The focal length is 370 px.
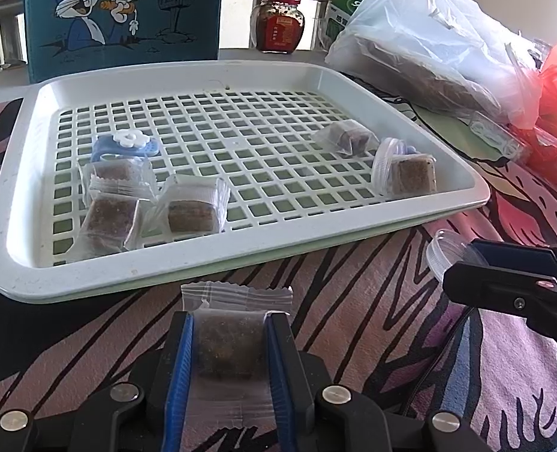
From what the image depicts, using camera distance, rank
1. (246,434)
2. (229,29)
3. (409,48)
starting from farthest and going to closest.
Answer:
1. (229,29)
2. (409,48)
3. (246,434)

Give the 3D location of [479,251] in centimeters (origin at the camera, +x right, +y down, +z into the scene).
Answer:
(11.2, 1.4, 18.2)

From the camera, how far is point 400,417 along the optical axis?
0.08 meters

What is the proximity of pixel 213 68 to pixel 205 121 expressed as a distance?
3.22 inches

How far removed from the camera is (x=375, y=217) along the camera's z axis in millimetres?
181

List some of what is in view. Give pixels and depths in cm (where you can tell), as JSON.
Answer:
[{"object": "white grid tray", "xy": [117, 269], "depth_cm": 12.8}, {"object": "clear-wrapped brown snack packet", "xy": [229, 347]}, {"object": "red-lidded jar", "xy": [277, 21], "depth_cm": 51.0}, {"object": "white flower", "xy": [128, 143], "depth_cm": 19.8}]

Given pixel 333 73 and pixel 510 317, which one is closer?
pixel 510 317

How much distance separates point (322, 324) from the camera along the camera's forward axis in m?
0.17

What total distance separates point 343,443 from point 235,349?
5.7cm

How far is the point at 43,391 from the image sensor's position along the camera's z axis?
11.6cm

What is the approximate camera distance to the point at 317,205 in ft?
0.73

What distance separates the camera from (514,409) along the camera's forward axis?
14.6cm

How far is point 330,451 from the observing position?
6.7cm

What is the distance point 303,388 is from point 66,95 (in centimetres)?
31.6

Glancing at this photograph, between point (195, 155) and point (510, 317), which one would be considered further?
point (195, 155)

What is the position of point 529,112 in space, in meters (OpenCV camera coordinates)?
(0.321, -0.139, 0.369)

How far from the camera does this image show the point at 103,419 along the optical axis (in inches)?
2.48

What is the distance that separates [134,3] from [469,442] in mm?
498
